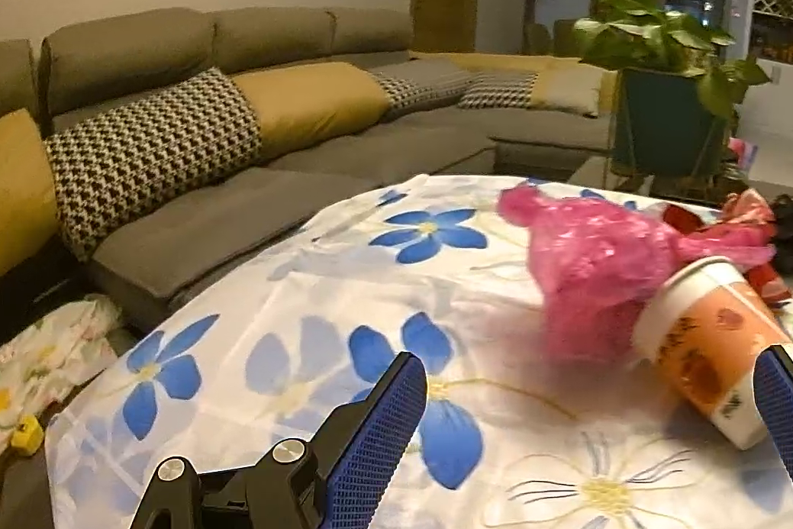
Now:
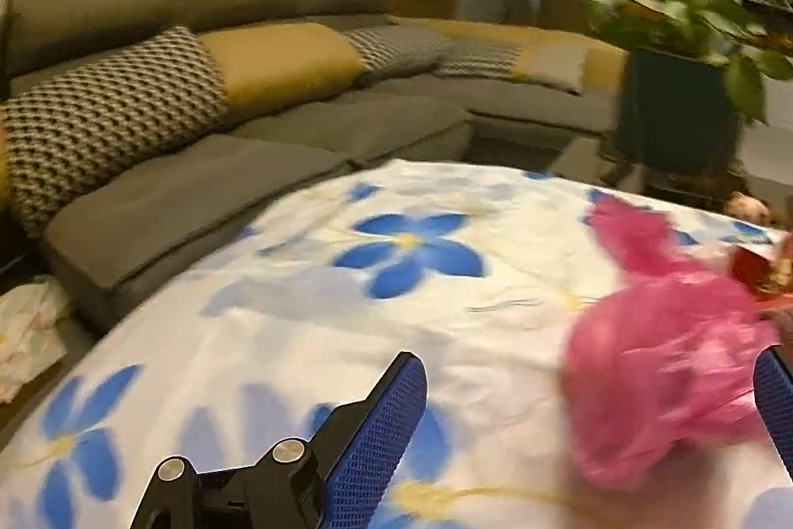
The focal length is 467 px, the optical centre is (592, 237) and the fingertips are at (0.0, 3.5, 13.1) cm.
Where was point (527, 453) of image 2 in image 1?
[506, 359]
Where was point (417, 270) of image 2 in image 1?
[434, 245]
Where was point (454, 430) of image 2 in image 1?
[452, 341]
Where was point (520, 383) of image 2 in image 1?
[505, 314]
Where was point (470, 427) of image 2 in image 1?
[465, 340]
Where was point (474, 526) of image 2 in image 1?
[460, 404]
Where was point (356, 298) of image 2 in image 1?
[387, 263]
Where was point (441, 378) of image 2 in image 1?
[447, 310]
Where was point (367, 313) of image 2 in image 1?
[395, 272]
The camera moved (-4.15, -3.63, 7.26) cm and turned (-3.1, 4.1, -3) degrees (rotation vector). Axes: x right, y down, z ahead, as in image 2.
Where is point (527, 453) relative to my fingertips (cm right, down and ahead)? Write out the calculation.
Match in image 1: (506, 359)
Lens distortion: too large to triangulate
Estimated depth ≈ 17.1 cm
Right of the camera ≈ -2.6 cm
Down from the camera ≈ 8.6 cm
Offset = (right, down, depth) − fingertips = (-2.6, 8.6, 17.1) − (0.0, 3.5, 13.1) = (-2.6, 5.1, 4.0) cm
Between the fingers? no
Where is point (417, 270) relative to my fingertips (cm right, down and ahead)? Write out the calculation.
Match in image 1: (434, 245)
Lens distortion: small
Without the rotation = (434, 245) rotated by (3.1, -4.1, 3) degrees = (396, 210)
Disparity in y = 210 − 270 = -60 px
Pixels from centre = 210 − 237 = -27 px
Depth = (focal length × move down − pixels from centre × move ahead) / disparity = (467 × (-3.63) − (-27) × 7.26) / (-60) = (-1695.21 − (-196.02)) / (-60) = -1499.19 / (-60) = 25.0 cm
Right of the camera ≈ -9.9 cm
Down from the camera ≈ 1.9 cm
Offset = (right, down, depth) − fingertips = (-9.9, 1.9, 25.0) − (0.0, 3.5, 13.1) = (-9.9, -1.6, 11.9) cm
Between the fingers? no
